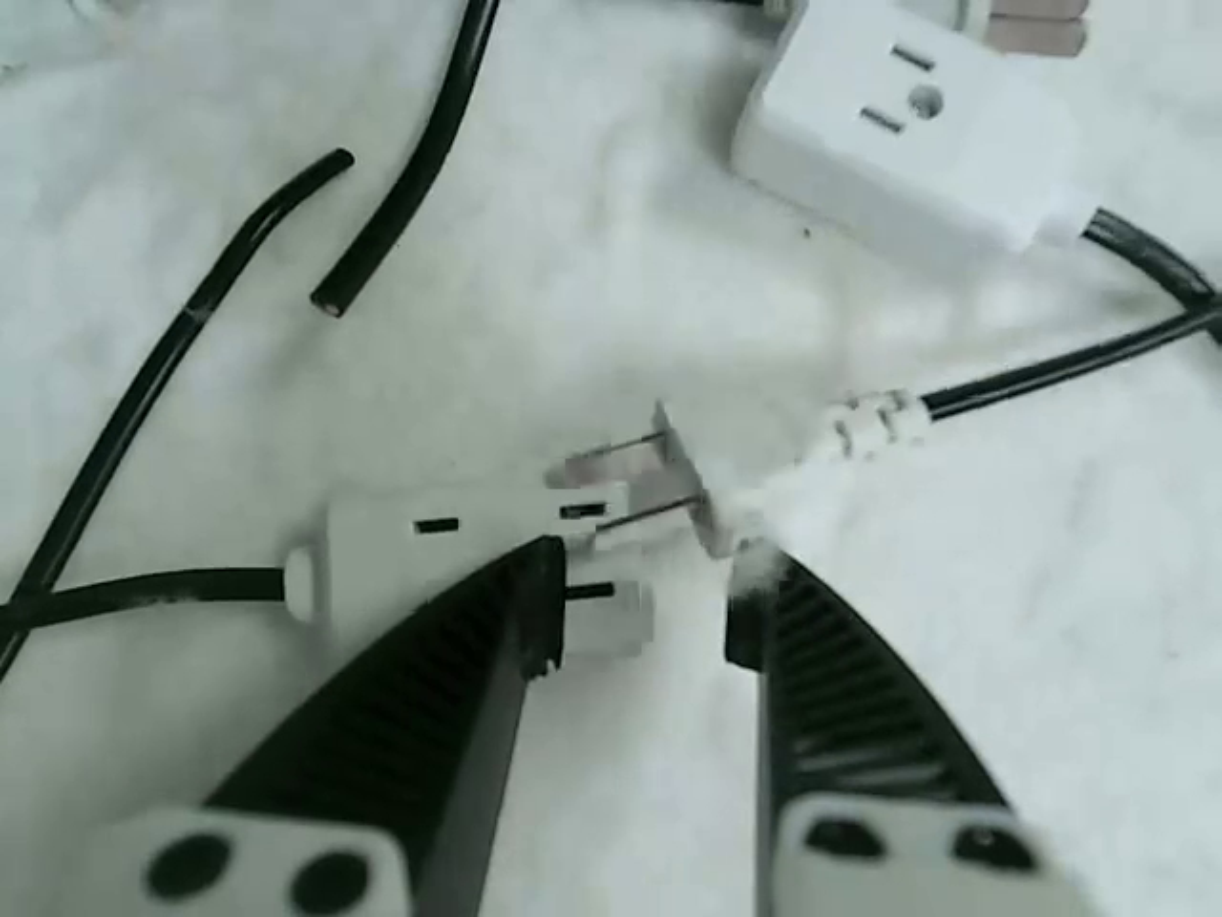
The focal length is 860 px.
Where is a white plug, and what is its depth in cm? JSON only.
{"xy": [884, 123], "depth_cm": 12.9}
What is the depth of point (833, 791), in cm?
8.5
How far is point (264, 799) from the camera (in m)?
0.082
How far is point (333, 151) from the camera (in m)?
0.151
